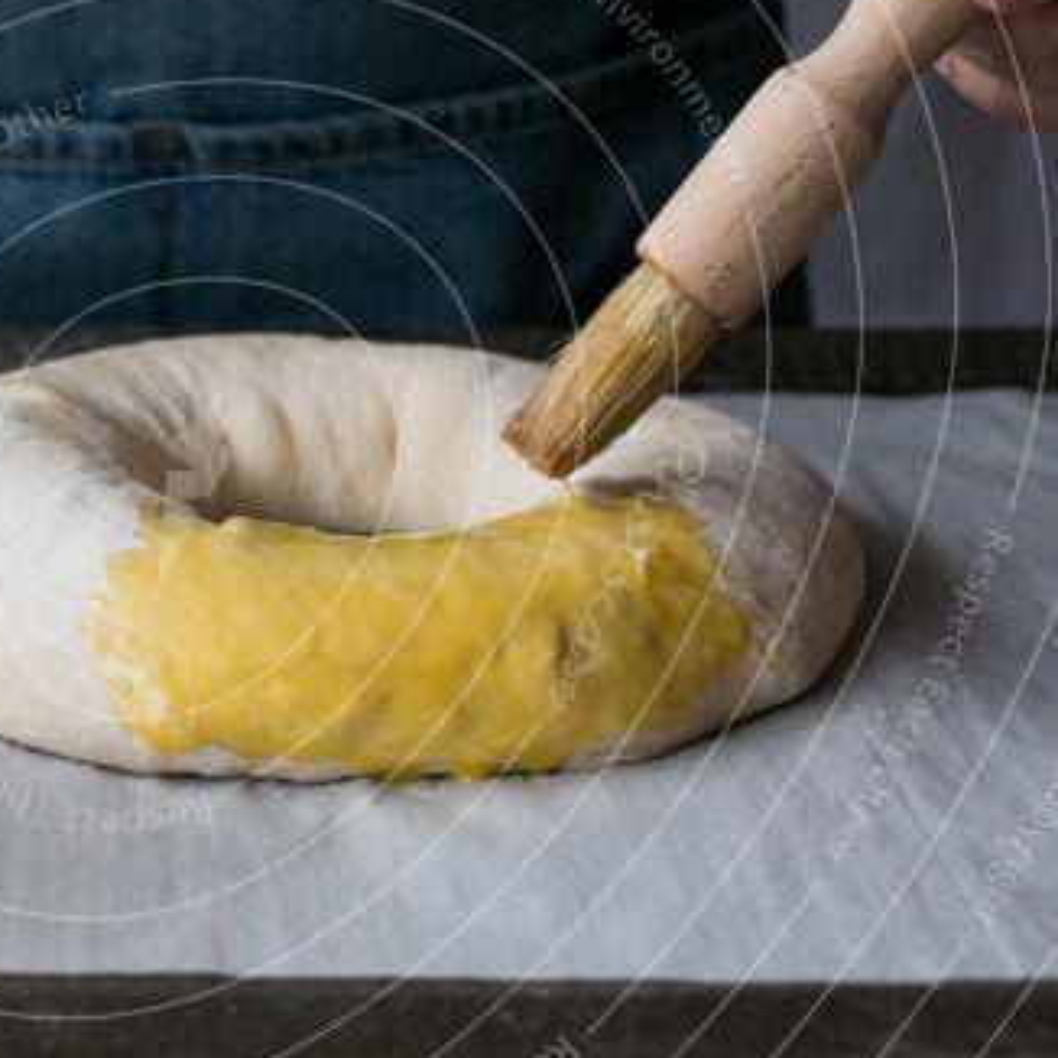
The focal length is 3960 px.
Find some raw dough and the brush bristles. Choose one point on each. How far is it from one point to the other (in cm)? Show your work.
Raw dough: pixel (322, 563), depth ≈ 83.1 cm
Brush bristles: pixel (611, 371), depth ≈ 84.3 cm
Difference across the image ≈ 7.4 cm
Depth difference = 84.3 - 83.1 = 1.2 cm
Total distance = √(difference across the image² + depth difference²) = √(7.4² + 1.2²) = 7.5 cm
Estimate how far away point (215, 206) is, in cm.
107.3
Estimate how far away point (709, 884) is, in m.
0.78
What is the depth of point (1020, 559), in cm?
93.2
